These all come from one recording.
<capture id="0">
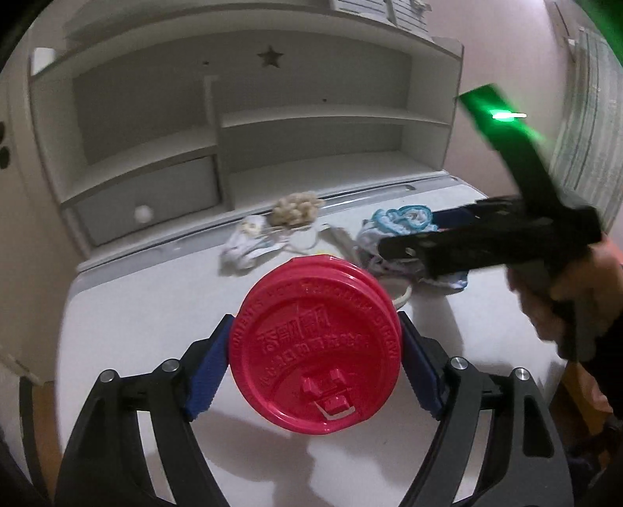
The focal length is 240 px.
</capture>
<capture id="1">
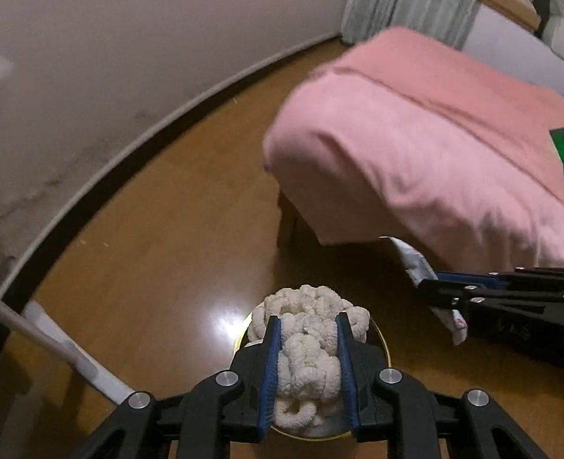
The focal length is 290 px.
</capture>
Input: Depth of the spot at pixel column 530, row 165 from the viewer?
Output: 60.3 cm
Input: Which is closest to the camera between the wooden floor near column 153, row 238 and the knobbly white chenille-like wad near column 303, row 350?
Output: the knobbly white chenille-like wad
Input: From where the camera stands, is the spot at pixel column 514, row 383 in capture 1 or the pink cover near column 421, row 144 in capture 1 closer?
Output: the pink cover near column 421, row 144 in capture 1
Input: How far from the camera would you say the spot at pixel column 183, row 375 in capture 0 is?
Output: 6.6 cm
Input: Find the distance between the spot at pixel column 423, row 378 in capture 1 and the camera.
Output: 63.1 cm
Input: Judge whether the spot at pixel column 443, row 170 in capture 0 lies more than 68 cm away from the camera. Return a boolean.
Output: false
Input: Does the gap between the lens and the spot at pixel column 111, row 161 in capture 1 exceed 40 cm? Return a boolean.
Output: true
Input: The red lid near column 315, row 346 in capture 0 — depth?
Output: 8.8 cm
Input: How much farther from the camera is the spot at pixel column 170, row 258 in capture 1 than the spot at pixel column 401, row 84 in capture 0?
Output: 29.6 cm
